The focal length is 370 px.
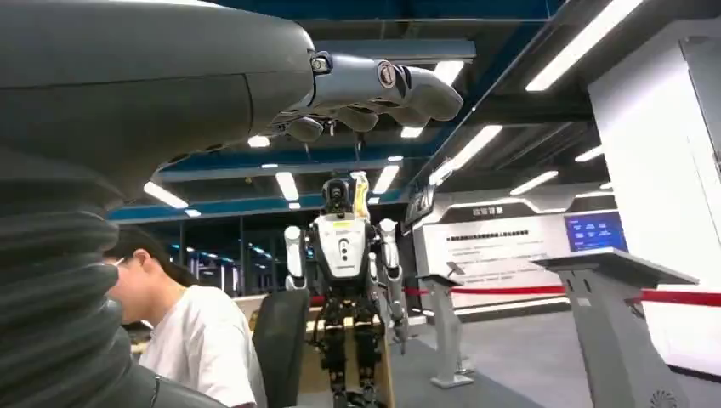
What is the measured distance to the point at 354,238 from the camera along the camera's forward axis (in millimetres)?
2326

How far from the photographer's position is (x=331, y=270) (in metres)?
2.250
